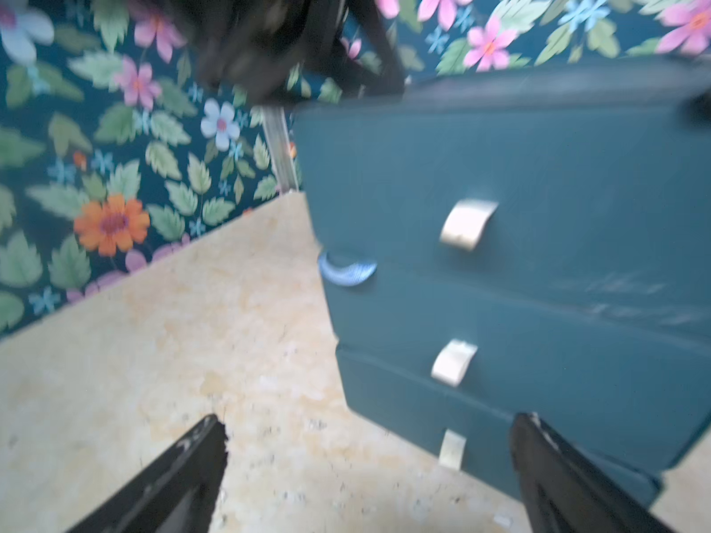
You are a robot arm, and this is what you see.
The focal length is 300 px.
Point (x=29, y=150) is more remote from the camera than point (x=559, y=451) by 34.3 centimeters.
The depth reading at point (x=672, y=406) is 11.5 centimeters.
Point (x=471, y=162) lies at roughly 11.4 centimeters from the camera.
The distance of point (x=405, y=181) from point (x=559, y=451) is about 10.0 centimeters.
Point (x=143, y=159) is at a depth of 53.1 centimeters.
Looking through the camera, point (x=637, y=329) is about 11.0 centimeters away.
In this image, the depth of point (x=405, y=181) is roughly 13.0 centimeters.
